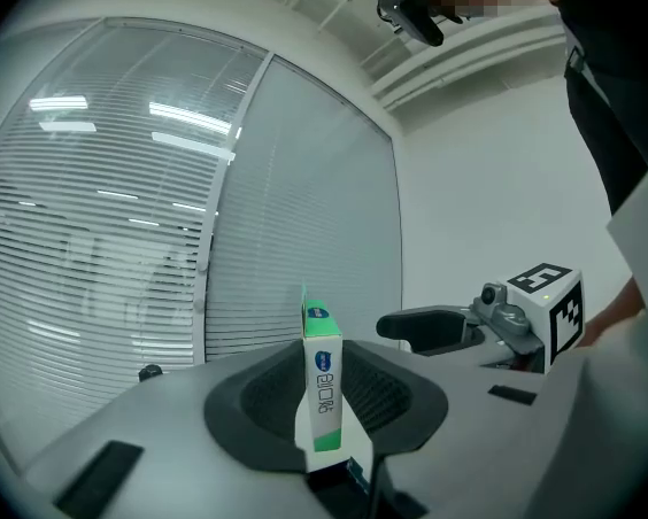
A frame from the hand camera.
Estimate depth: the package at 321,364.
Around 92 millimetres
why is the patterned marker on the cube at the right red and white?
It's not, it's black and white.
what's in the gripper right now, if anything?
It's holding a narrow white and green box between its black fingers.
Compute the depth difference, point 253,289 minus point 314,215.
Around -194 millimetres
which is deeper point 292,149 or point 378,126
Point 378,126
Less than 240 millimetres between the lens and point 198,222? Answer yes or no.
No
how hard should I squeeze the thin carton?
Lightly, so it doesn't get crushed.
